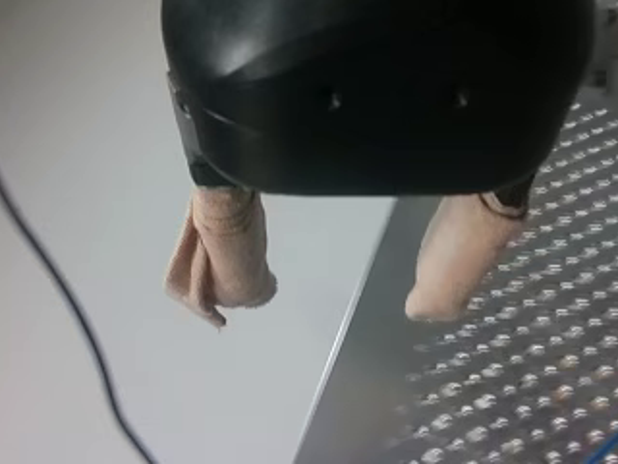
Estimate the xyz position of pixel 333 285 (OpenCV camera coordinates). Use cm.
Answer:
(1.6, 3.6, 39.1)

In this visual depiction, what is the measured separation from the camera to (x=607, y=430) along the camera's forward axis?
0.33 meters

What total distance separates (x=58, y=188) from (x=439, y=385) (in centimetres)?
31.9

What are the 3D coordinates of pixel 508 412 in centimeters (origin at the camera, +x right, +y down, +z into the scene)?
(11.5, 10.4, 33.5)

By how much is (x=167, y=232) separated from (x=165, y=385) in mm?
116

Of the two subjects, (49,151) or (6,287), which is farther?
(49,151)

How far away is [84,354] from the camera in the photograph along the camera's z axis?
1.245 ft

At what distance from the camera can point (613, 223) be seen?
15.94 inches

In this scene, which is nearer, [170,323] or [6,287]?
[170,323]

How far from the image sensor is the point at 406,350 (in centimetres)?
36.1

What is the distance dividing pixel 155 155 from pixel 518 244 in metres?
0.28

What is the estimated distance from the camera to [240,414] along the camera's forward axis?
0.35 metres

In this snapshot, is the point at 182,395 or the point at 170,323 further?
the point at 170,323

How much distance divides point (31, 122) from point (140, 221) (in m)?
0.15

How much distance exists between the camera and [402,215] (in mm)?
419

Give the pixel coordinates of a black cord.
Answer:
(45,260)

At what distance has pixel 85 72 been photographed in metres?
0.54

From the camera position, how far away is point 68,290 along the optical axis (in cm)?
40.4
